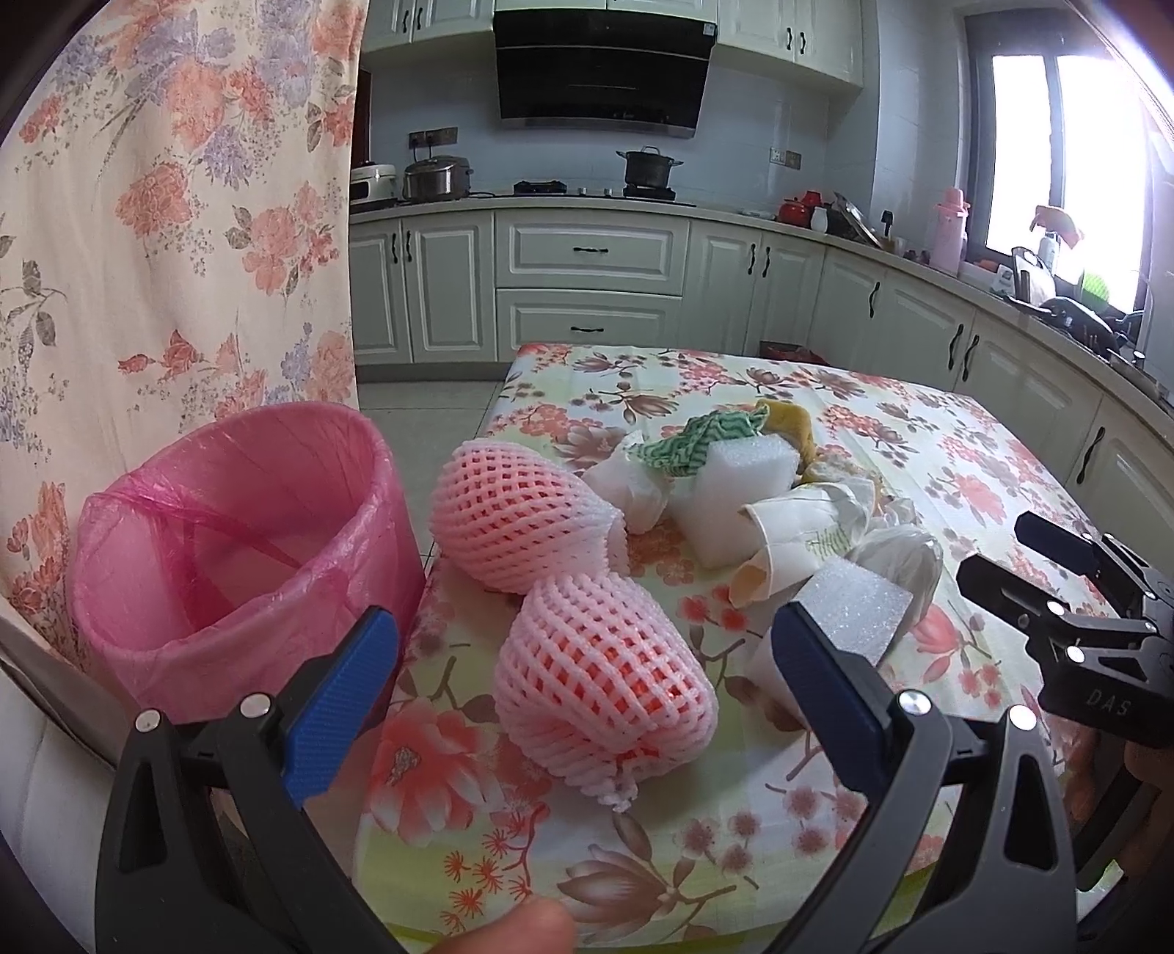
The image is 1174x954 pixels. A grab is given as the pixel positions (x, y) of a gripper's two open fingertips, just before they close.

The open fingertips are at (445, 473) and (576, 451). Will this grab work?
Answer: No

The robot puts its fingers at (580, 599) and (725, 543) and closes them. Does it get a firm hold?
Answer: No

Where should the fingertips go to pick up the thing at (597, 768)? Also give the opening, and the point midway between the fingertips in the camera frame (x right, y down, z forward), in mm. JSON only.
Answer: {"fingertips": [[490, 619], [655, 559]], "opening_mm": 90, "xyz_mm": [-3, 51, 217]}

